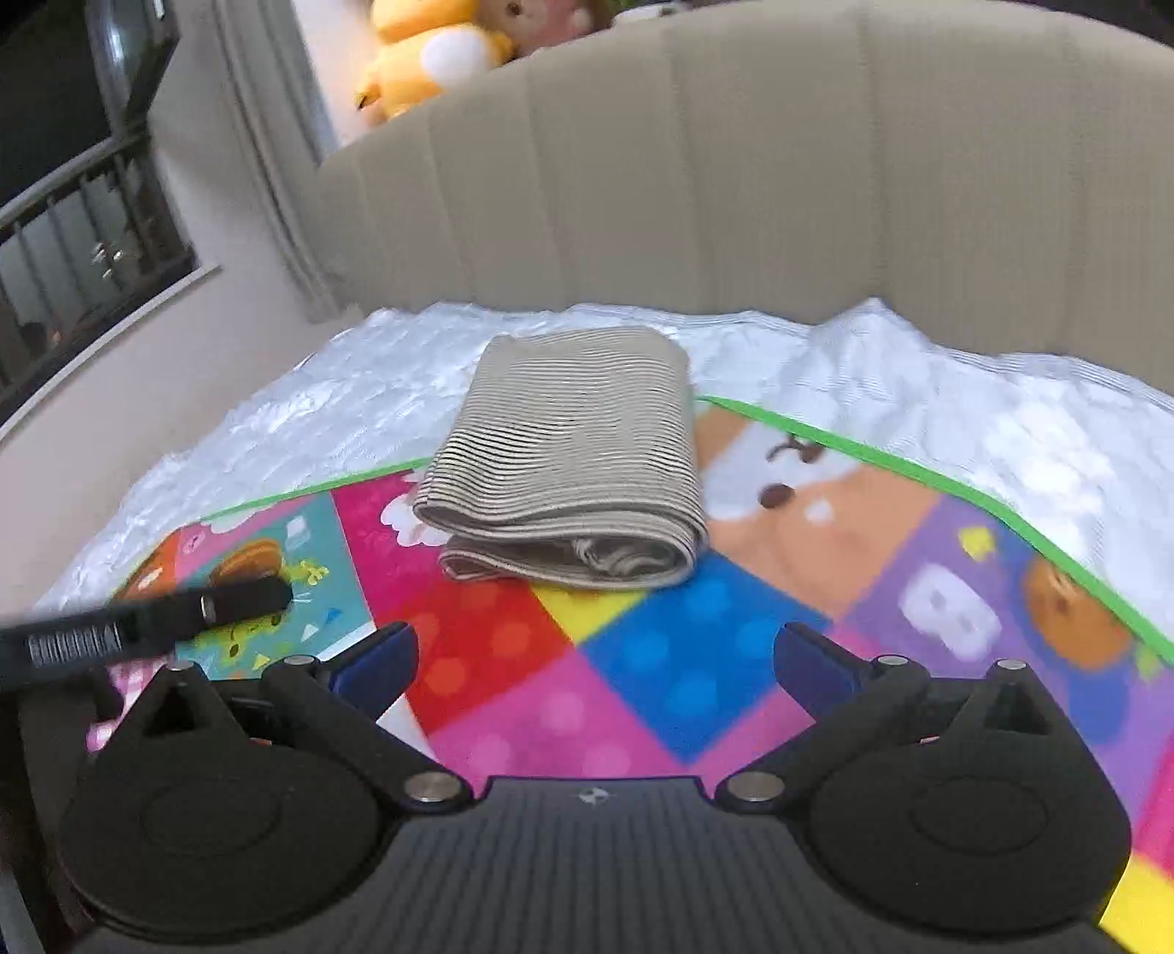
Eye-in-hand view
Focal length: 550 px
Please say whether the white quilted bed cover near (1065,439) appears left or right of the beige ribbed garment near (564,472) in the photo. right
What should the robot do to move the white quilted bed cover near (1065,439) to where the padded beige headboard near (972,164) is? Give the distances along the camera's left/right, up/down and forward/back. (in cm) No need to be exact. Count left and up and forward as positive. [+6, +22, -1]
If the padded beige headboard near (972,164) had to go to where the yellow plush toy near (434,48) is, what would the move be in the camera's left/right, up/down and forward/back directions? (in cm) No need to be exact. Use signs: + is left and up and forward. [+59, +51, +37]
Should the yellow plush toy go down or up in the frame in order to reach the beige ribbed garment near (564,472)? down
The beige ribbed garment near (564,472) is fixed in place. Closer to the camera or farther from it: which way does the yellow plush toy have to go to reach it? closer
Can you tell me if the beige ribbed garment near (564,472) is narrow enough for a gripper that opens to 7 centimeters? no
